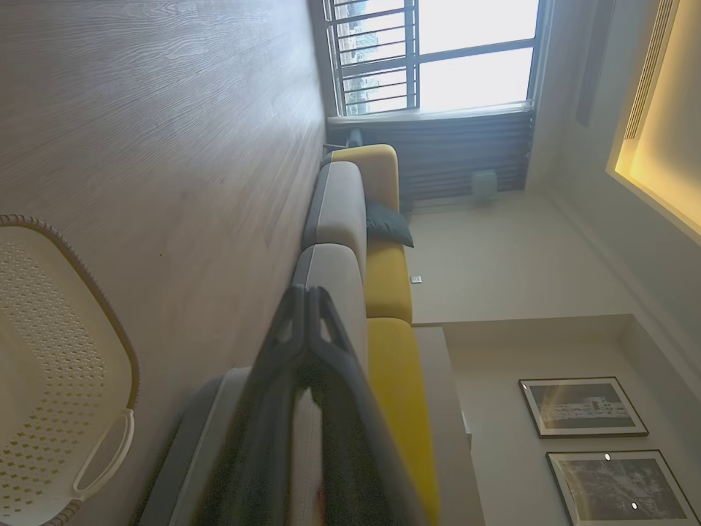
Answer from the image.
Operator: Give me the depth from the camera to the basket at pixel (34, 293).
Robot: roughly 15.4 inches
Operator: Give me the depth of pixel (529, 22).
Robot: roughly 146.5 inches
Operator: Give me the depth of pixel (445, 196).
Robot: roughly 168.1 inches
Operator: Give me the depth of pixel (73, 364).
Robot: roughly 17.5 inches
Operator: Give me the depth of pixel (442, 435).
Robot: roughly 78.9 inches
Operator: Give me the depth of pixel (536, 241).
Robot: roughly 138.1 inches
